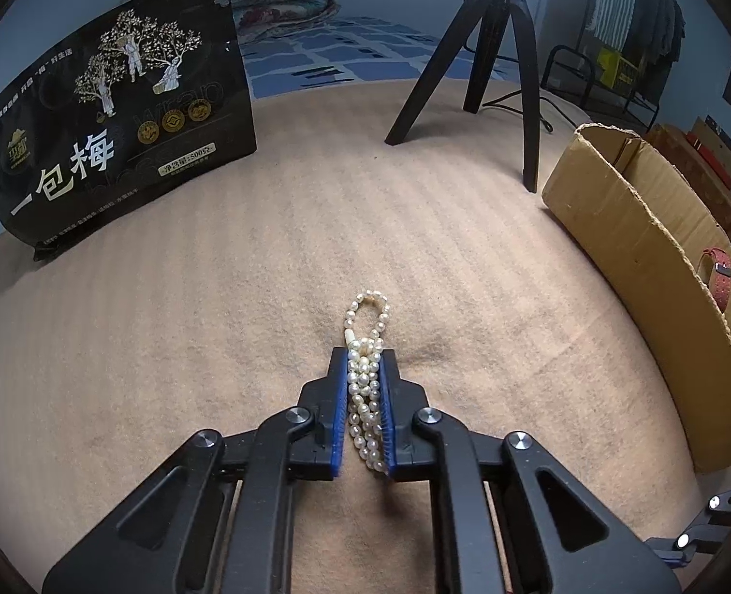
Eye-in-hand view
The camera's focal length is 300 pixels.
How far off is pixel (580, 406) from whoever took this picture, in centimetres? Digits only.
11.1
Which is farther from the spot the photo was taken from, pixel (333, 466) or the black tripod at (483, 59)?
black tripod at (483, 59)
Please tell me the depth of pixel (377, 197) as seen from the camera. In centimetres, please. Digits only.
17.6
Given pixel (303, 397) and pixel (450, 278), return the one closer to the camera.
pixel (303, 397)
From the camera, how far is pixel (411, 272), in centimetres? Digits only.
14.7
